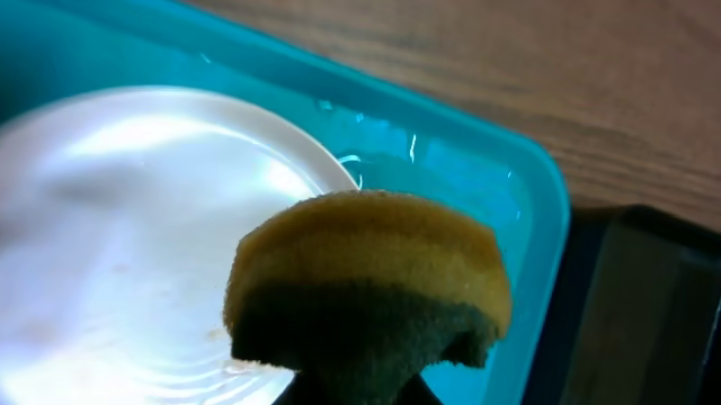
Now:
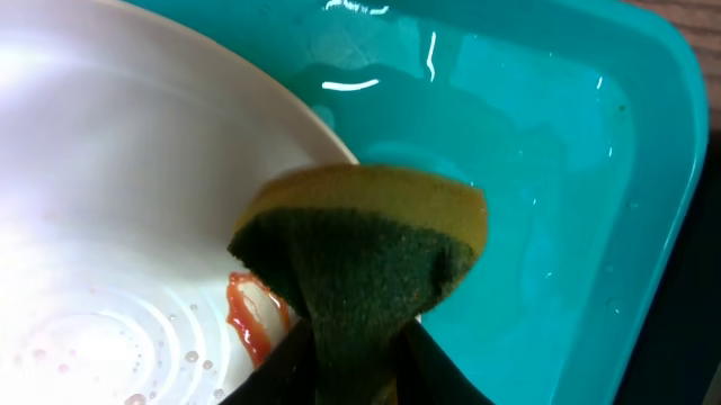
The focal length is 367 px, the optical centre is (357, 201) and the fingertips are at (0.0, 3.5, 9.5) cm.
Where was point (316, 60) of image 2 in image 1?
[350, 146]
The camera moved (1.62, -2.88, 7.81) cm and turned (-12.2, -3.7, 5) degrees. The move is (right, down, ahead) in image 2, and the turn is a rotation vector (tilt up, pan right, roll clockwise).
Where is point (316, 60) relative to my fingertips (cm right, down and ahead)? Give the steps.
Match in image 1: (350, 146)
Lens distortion: small
Corrected for the turn = (350, 146) rotated by (12.2, 3.7, -5) degrees = (365, 62)
Shift in x = 365 − 316 = 49 px
Pixels from centre = 365 − 357 = 8 px
Depth = (focal length × move right − pixels from centre × move ahead) ÷ shift = (367 × 1.62 − 8 × 7.81) ÷ 49 = (594.54 − 62.48) ÷ 49 = 532.06 ÷ 49 = 10.9 cm
Right of the camera = (x − centre x) × depth ÷ focal length = (316 − 357) × 10.9 ÷ 367 = -1.2 cm
Down from the camera = (y − centre y) × depth ÷ focal length = (60 − 201) × 10.9 ÷ 367 = -4.2 cm
From the fingertips = (right, down, depth) − fingertips = (-1.2, -4.2, 10.9) − (0.0, 3.5, 9.5) = (-1.2, -7.7, 1.4) cm
Between the fingers? no
